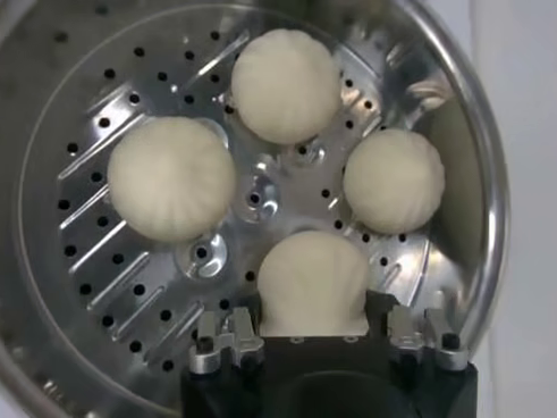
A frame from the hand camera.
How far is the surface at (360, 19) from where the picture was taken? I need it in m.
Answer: 0.259
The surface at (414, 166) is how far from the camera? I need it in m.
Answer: 0.242
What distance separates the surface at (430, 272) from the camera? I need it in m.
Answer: 0.275
